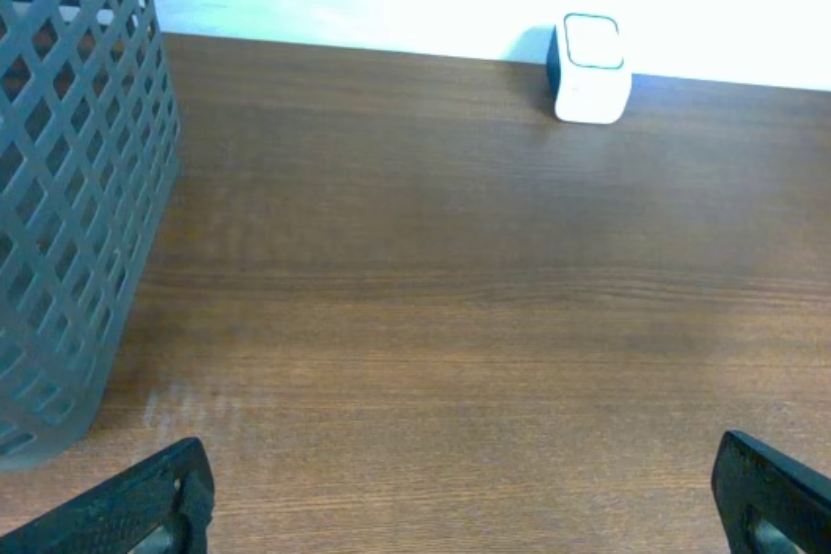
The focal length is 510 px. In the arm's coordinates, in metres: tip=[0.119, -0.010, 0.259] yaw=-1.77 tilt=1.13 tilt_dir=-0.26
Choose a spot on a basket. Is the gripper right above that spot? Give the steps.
Basket: at (68, 101)
Spot straight below the gripper: below the picture
Offset right in the picture ≈ -0.208 m
Offset up in the picture ≈ 0.215 m
Picture right, in the arm's axes = (cos(yaw), sin(yaw)) = (cos(-1.77), sin(-1.77)) = (-0.198, -0.980)
Picture up, in the arm's axes = (-sin(yaw), cos(yaw)) = (0.980, -0.198)
Move = offset right * picture right + offset up * picture up = -0.208 * (-0.198, -0.980) + 0.215 * (0.980, -0.198) = (0.252, 0.161) m
Goal = tip + move = (0.119, -0.010) + (0.252, 0.161) = (0.371, 0.151) m
Length of the move = sqrt(0.252^2 + 0.161^2) = 0.299 m
Lined up (within 0.02 m)? 0.299 >= 0.02, so no
